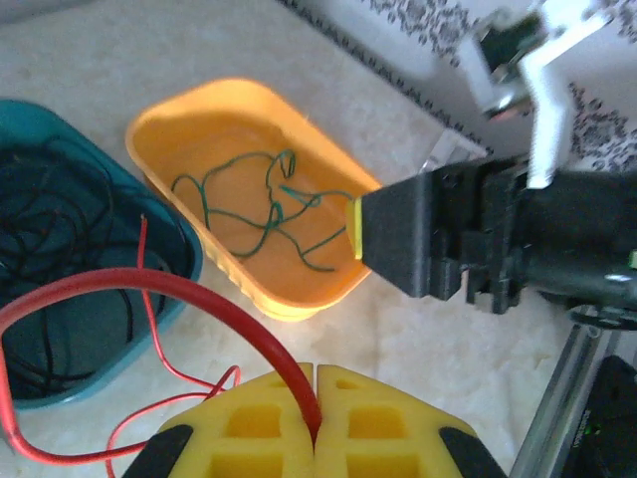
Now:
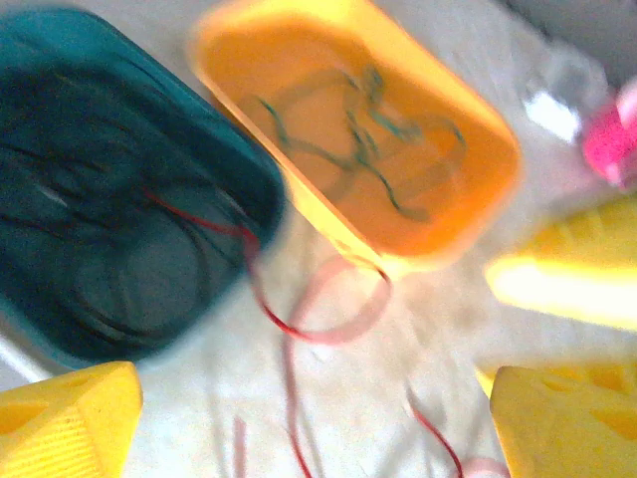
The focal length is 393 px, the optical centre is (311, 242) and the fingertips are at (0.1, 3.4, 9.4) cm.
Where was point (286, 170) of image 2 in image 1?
[200, 235]
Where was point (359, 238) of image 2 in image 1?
[261, 291]
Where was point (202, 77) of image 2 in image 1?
[135, 157]
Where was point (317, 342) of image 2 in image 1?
[224, 378]
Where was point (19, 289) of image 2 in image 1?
out of view
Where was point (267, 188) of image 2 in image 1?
[187, 250]
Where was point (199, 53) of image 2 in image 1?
[135, 136]
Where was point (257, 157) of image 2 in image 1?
[177, 224]
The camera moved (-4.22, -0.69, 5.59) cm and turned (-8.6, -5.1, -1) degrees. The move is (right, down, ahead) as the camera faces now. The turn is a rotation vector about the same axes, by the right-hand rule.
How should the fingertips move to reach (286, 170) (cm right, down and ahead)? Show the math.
Match in image 1: (200, 235)
Lens distortion: small
Corrected for the turn = (200, 235) rotated by (8.6, 5.1, 1) degrees = (236, 174)
Disparity in x = 236 - 286 = -50 px
Pixels from centre = 236 - 311 = -75 px
Depth = (focal length * move right - pixels from centre * move ahead) / disparity = (393 * (-4.22) - (-75) * 5.59) / (-50) = (-1658.46 - (-419.25)) / (-50) = -1239.21 / (-50) = 24.8 cm
Right of the camera = (x - centre x) * depth / focal length = (286 - 311) * 24.8 / 393 = -1.6 cm
Down from the camera = (y - centre y) * depth / focal length = (170 - 242) * 24.8 / 393 = -4.5 cm
Offset = (right, down, depth) - fingertips = (-1.6, -4.5, 24.8) - (0.1, 3.4, 9.4) = (-1.7, -7.9, 15.4) cm
Is that point where the fingertips would close? no
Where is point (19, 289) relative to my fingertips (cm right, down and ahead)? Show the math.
Match in image 1: out of view, so can't triangulate
Depth: about 23.7 cm
Right of the camera: about -17.9 cm
Down from the camera: about 2.9 cm
Offset = (right, down, depth) - fingertips = (-17.9, 2.9, 23.7) - (0.1, 3.4, 9.4) = (-18.0, -0.5, 14.3) cm
Is that point where the fingertips would close? no
